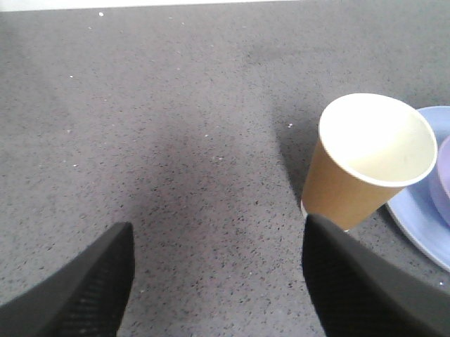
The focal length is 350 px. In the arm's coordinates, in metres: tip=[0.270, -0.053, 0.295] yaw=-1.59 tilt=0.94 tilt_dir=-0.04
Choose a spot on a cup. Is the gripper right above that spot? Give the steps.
Cup: pixel (377, 147)
Spot straight below the gripper: (204, 319)
Gap right in the picture ≈ 0.150 m
Gap up in the picture ≈ 0.131 m
Picture right, in the arm's axes = (cos(yaw), sin(yaw)) = (cos(-1.59), sin(-1.59)) = (-0.019, -1.000)
Picture up, in the arm's axes = (-sin(yaw), cos(yaw)) = (1.000, -0.019)
Move = gap right × picture right + gap up × picture up = 0.150 × (-0.019, -1.000) + 0.131 × (1.000, -0.019) = (0.128, -0.152) m
New position = tip + move = (0.270, -0.053) + (0.128, -0.152) = (0.398, -0.205) m
Length of the move = √(0.128² + (-0.152)²) = 0.199 m
Lined up (within 0.02 m)? 0.199 ≥ 0.02, so no
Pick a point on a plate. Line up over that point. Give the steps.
Plate: pixel (411, 207)
Spot straight below the gripper: (204, 319)
Gap right in the picture ≈ 0.211 m
Gap up in the picture ≈ 0.105 m
Picture right, in the arm's axes = (cos(yaw), sin(yaw)) = (cos(-1.59), sin(-1.59)) = (-0.019, -1.000)
Picture up, in the arm's axes = (-sin(yaw), cos(yaw)) = (1.000, -0.019)
Move = gap right × picture right + gap up × picture up = 0.211 × (-0.019, -1.000) + 0.105 × (1.000, -0.019) = (0.101, -0.213) m
New position = tip + move = (0.270, -0.053) + (0.101, -0.213) = (0.371, -0.266) m
Length of the move = √(0.101² + (-0.213)²) = 0.236 m
Lined up already (within 0.02 m)? 0.236 ≥ 0.02, so no
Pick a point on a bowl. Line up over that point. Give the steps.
Bowl: pixel (439, 177)
Spot straight below the gripper: (204, 319)
Gap right in the picture ≈ 0.220 m
Gap up in the picture ≈ 0.117 m
Picture right, in the arm's axes = (cos(yaw), sin(yaw)) = (cos(-1.59), sin(-1.59)) = (-0.019, -1.000)
Picture up, in the arm's axes = (-sin(yaw), cos(yaw)) = (1.000, -0.019)
Move = gap right × picture right + gap up × picture up = 0.220 × (-0.019, -1.000) + 0.117 × (1.000, -0.019) = (0.113, -0.222) m
New position = tip + move = (0.270, -0.053) + (0.113, -0.222) = (0.383, -0.275) m
Length of the move = √(0.113² + (-0.222)²) = 0.249 m
Lined up already (within 0.02 m)? 0.249 ≥ 0.02, so no
